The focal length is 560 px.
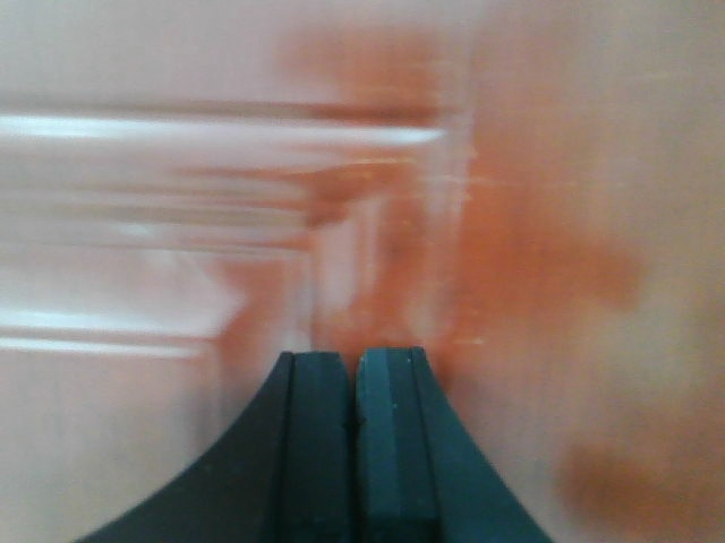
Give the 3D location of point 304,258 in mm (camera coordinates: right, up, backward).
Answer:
(-10, -2, -123)

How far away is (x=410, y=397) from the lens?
9.4 cm

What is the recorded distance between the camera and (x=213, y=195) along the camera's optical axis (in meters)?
0.120

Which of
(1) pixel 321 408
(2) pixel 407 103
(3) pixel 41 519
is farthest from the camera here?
(3) pixel 41 519

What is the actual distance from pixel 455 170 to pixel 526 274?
0.091 feet

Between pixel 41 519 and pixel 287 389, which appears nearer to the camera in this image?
pixel 287 389

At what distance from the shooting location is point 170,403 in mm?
137

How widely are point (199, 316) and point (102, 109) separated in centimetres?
4.9

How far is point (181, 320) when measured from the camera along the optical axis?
0.426 ft

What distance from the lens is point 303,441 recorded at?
82mm

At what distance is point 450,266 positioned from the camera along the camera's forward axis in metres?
0.122

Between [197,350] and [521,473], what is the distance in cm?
8.2

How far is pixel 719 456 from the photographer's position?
128 millimetres

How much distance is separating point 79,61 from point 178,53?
20 millimetres

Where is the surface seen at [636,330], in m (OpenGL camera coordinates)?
(0.062, -0.018, -0.122)

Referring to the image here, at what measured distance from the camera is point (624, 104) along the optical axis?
0.109m

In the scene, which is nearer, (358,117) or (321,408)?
(321,408)

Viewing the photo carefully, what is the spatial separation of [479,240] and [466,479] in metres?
0.057

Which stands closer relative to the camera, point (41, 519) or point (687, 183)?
point (687, 183)

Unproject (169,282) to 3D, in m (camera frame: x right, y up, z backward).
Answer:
(-0.041, -0.008, -0.127)

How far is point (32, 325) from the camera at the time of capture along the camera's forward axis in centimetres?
13.3

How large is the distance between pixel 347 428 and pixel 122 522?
35 mm

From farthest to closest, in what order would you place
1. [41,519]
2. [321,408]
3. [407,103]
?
[41,519] → [407,103] → [321,408]
